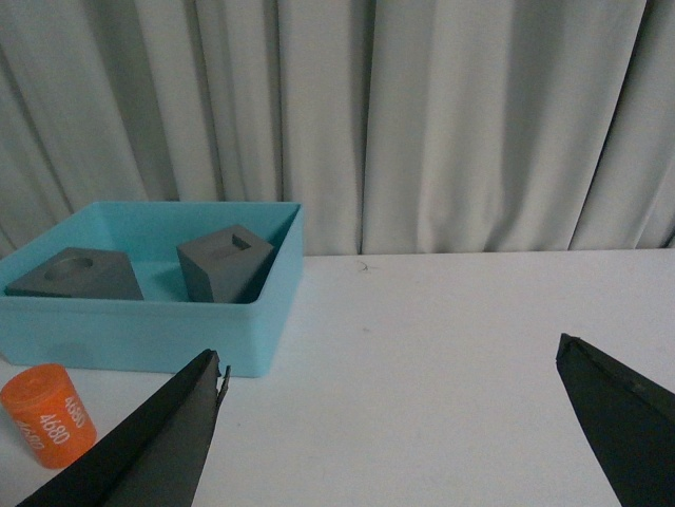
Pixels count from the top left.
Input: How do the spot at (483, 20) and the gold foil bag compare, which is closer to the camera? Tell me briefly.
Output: I can't spot any gold foil bag.
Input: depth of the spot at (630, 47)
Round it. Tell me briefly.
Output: That's 19 inches.
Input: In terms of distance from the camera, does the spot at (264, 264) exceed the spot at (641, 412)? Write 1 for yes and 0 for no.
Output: 1
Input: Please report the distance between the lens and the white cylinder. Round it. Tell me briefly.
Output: I can't answer that: there isn't a white cylinder in the photo.
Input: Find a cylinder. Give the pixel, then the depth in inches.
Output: (46, 415), 13 inches
